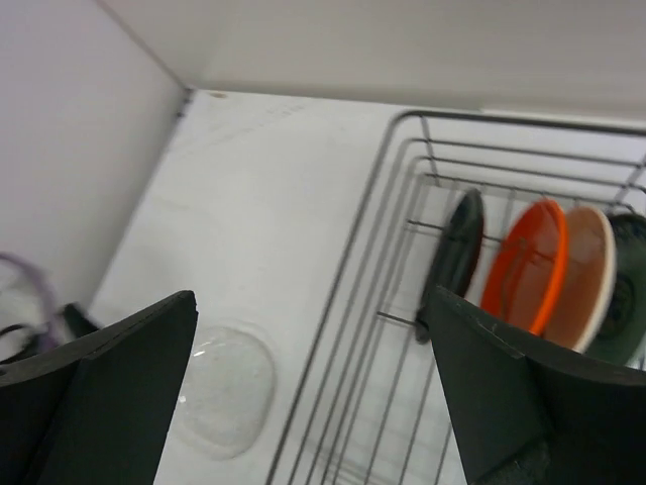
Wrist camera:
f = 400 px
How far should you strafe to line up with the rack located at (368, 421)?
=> 5.1 cm right.
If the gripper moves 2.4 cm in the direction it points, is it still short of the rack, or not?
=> Yes.
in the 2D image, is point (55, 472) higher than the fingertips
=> No.
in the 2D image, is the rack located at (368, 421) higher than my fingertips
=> No.
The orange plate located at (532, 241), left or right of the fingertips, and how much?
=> 19.2 cm right.
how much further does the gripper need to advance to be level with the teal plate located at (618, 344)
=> Approx. 3.6 cm.
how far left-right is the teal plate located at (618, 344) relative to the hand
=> 20.1 cm right.
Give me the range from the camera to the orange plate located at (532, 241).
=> Approx. 35.5 cm.
